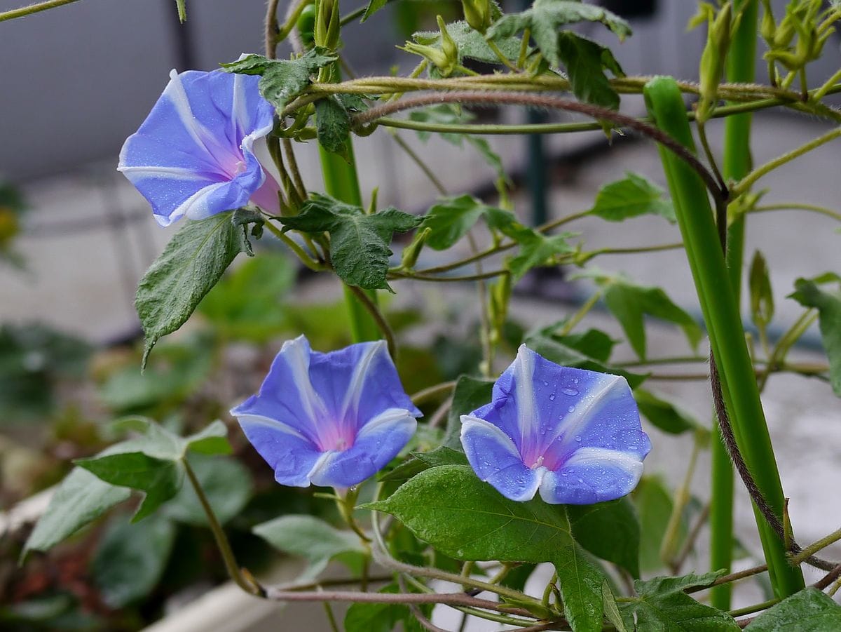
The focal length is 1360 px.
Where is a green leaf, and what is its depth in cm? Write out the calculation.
Position in the image: (476, 518)
Edge pixels: (361, 506), (572, 543)
Size in the image = sqrt((572 - 361)^2 + (543 - 506)^2) = 214 px
Real size: about 6.9 cm
Distance from the camera = focal length * real size / size in the image = 1360 * 6.9 / 214 = 43.9 cm
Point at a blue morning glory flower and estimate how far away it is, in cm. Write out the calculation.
Position in the image: (328, 415)
Edge pixels: (242, 428), (411, 400)
Size in the image = sqrt((411 - 242)^2 + (428 - 400)^2) = 171 px
Real size: about 6.2 cm
Distance from the camera = focal length * real size / size in the image = 1360 * 6.2 / 171 = 49.3 cm
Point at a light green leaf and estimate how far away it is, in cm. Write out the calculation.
Position in the image: (185, 273)
Edge pixels: (143, 365), (230, 214)
Size in the image = sqrt((230 - 143)^2 + (365 - 214)^2) = 174 px
Real size: about 5.8 cm
Distance from the camera = focal length * real size / size in the image = 1360 * 5.8 / 174 = 45.3 cm
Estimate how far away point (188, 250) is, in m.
0.458
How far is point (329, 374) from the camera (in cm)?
49.8
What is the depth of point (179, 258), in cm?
45.8
